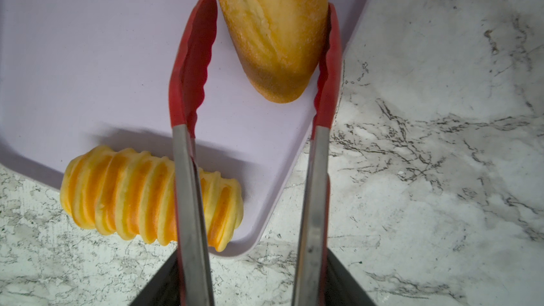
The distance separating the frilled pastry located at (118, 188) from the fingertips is 0.123 m.
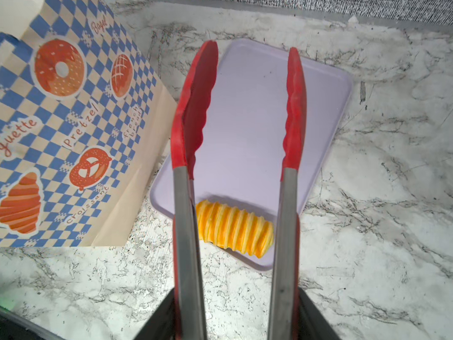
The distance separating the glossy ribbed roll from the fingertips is 0.240 m.
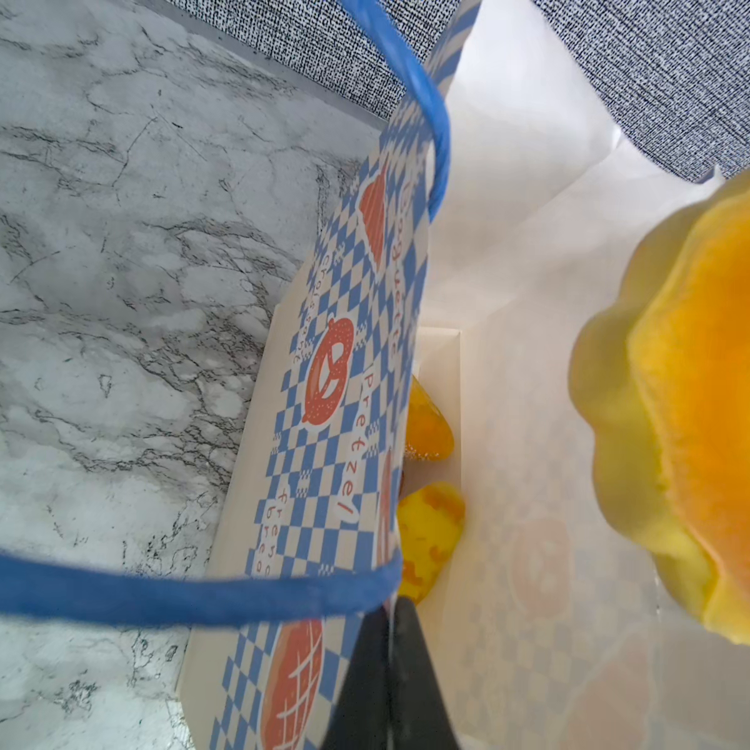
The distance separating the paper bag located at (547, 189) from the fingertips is 0.193 m.
